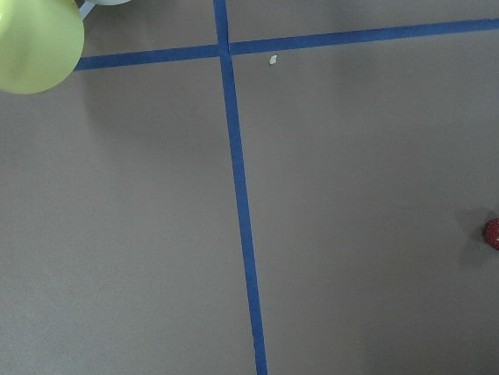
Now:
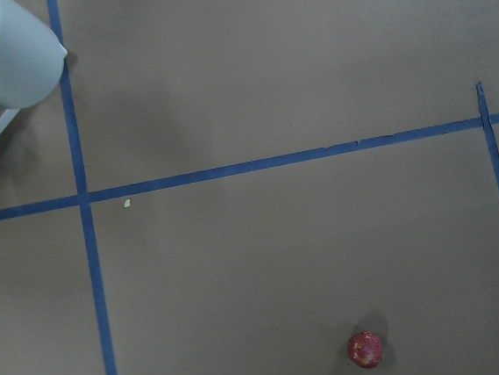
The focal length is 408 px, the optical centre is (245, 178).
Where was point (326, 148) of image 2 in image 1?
[492, 20]
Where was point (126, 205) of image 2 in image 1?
[272, 61]
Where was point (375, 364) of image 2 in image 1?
out of view
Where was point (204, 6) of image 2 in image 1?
out of view
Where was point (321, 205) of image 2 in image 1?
[477, 83]
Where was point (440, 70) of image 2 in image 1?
out of view
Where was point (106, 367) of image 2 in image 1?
[240, 231]
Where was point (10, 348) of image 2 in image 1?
[141, 204]
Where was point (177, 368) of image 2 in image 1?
[312, 237]
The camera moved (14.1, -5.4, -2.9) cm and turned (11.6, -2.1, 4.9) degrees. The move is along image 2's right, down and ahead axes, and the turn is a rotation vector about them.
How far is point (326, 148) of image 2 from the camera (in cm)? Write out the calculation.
Match in image 1: (492, 20)
Lens distortion: small
Without the rotation = (492, 20) rotated by (-11.6, 2.1, -4.9) degrees = (487, 87)
Disparity in x = 487 − 326 = 161 px
Pixels from centre = 487 − 245 = 242 px
Depth = (focal length × move right − pixels from centre × move ahead) ÷ disparity = (408 × 14.1 − 242 × (-2.9)) ÷ 161 = (5752.8 − (-701.8)) ÷ 161 = 6454.6 ÷ 161 = 40.1 cm
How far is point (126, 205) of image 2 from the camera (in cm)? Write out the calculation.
Match in image 1: (272, 61)
Lens distortion: small
Without the rotation = (272, 61) rotated by (-11.6, 2.1, -4.9) degrees = (280, 144)
Disparity in x = 280 − 126 = 154 px
Pixels from centre = 280 − 245 = 35 px
Depth = (focal length × move right − pixels from centre × move ahead) ÷ disparity = (408 × 14.1 − 35 × (-2.9)) ÷ 154 = (5752.8 − (-101.5)) ÷ 154 = 5854.3 ÷ 154 = 38.0 cm
